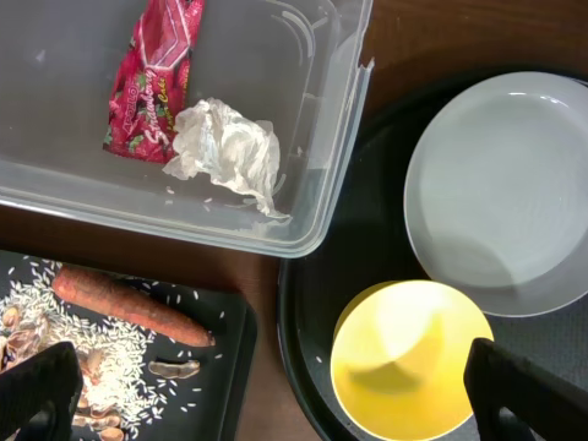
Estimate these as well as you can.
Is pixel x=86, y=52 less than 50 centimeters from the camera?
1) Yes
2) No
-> 1
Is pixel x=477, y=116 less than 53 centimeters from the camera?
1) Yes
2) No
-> 1
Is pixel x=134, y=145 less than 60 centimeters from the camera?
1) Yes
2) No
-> 1
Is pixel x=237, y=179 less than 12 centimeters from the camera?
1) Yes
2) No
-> 2
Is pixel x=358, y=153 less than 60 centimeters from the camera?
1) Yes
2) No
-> 1
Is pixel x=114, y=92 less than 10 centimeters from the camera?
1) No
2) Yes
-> 1
